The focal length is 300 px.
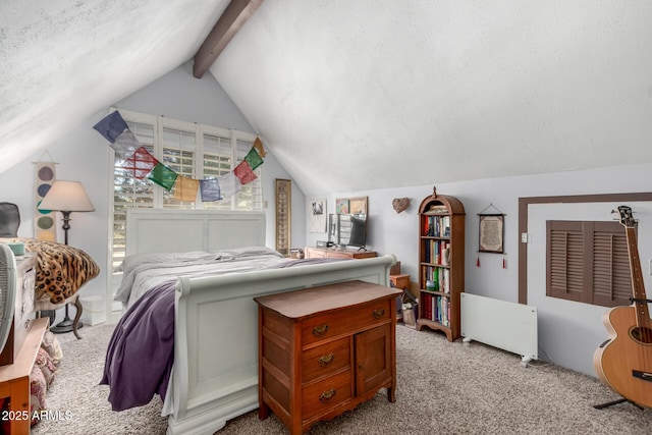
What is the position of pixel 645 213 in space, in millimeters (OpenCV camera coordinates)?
(2298, -29, 2180)

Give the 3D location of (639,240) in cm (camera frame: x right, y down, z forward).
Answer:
(229, 17, 221)

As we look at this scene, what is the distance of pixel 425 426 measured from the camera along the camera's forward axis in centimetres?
180

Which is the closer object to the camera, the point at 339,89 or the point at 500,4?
the point at 500,4

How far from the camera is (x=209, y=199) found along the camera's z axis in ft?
14.5

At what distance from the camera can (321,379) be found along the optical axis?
65.0 inches

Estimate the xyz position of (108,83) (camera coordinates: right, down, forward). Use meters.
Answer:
(-2.03, -1.25, 2.82)

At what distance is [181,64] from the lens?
4391 millimetres

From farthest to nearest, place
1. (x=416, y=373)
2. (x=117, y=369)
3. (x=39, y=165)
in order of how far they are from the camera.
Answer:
(x=39, y=165), (x=416, y=373), (x=117, y=369)

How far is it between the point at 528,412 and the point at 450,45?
8.50ft

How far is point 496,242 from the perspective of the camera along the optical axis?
3025 mm

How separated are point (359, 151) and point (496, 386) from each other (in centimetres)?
274

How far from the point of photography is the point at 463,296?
3098 millimetres

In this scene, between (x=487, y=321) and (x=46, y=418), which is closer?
(x=46, y=418)

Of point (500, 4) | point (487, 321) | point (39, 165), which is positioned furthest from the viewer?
point (39, 165)

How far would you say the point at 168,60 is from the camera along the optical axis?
3.71 m

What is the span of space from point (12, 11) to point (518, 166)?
336 centimetres

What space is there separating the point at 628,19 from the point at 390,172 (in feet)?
7.90

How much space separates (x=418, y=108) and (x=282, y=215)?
3100mm

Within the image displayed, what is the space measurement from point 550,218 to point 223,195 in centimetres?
402

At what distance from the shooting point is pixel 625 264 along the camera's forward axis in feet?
7.48

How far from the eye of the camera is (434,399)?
2.06m
